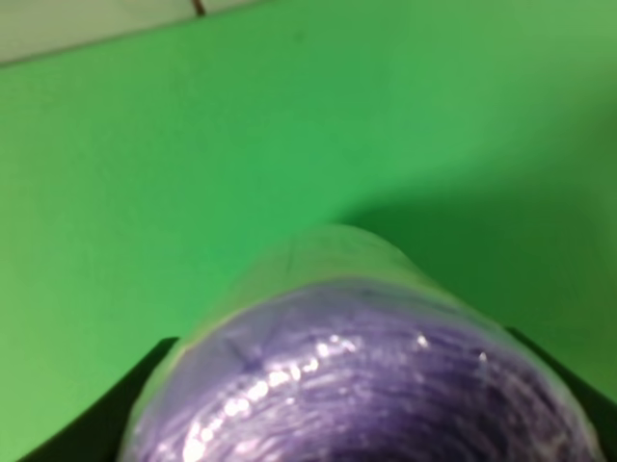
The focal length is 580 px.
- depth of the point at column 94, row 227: 23 centimeters
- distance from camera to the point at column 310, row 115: 22 centimeters
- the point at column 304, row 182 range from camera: 23 centimeters
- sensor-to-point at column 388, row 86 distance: 22 centimeters
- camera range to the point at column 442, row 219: 23 centimeters
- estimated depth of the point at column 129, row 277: 23 centimeters
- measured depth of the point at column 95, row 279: 23 centimeters
